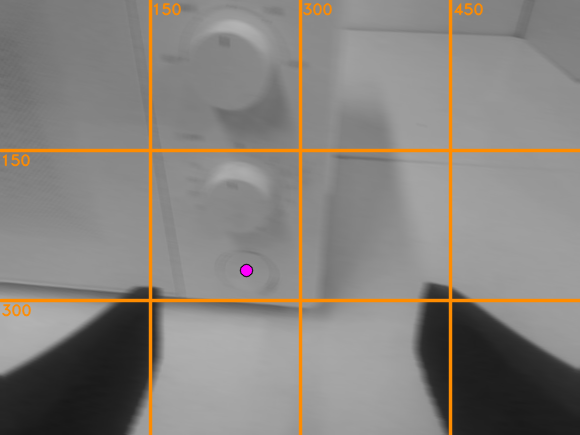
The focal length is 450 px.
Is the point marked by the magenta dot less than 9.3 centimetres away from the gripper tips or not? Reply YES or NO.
NO
